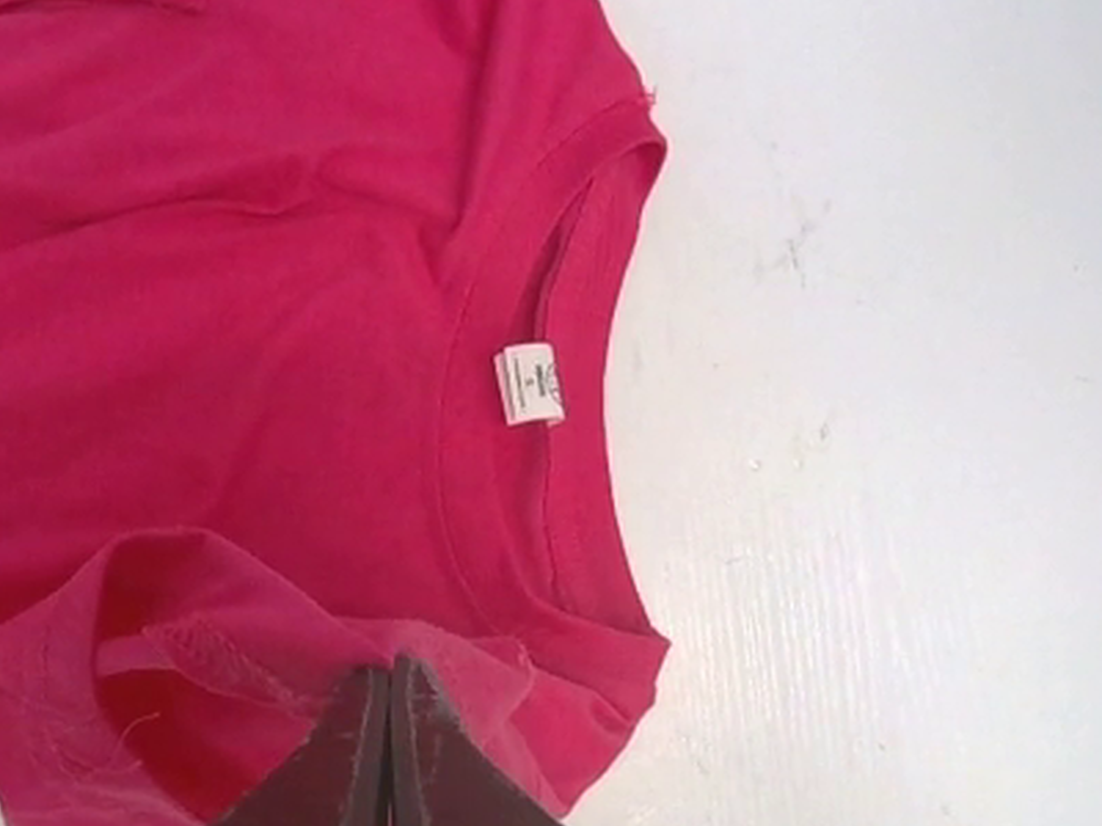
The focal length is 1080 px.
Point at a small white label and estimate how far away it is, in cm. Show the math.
Pixel: (524, 367)
Endpoints: (522, 344), (535, 420)
Size in the image = sqrt((535 - 522)^2 + (420 - 344)^2) = 77 px
True size ≈ 2.6 cm
Distance from the camera = focal length * true size / size in the image = 1080 * 2.6 / 77 = 36.5 cm
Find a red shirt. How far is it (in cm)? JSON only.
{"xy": [23, 284], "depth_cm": 35.3}
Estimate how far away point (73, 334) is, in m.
0.356
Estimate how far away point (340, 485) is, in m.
0.371
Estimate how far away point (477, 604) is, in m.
0.374
